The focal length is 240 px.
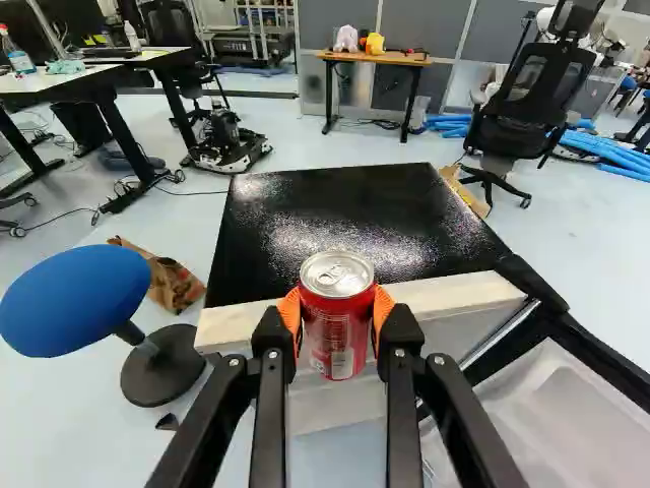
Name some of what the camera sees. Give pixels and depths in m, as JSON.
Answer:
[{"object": "red can", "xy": [339, 342], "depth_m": 0.181}]

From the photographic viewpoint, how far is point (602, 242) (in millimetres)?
1607

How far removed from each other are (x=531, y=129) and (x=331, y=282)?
2.020 meters

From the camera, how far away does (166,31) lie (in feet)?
6.035

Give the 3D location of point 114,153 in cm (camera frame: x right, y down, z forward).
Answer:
(-201.6, -93.7, 218.3)

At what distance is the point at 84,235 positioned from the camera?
1531 millimetres

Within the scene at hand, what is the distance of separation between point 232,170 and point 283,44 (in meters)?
3.910

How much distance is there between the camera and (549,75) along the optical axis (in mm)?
1232

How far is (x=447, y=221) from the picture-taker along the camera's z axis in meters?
0.436

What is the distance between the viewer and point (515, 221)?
174.1 centimetres

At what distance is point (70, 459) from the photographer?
2.539 ft

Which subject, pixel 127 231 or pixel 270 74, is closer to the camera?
pixel 127 231

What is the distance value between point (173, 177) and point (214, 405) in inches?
92.79

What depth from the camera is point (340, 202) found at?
1.546 feet

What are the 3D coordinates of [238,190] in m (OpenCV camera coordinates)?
(-0.195, -0.131, 0.492)

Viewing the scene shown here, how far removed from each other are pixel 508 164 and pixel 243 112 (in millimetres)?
3019

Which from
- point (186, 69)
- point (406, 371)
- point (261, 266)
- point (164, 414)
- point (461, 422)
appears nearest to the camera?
point (461, 422)

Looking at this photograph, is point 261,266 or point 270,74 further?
point 270,74
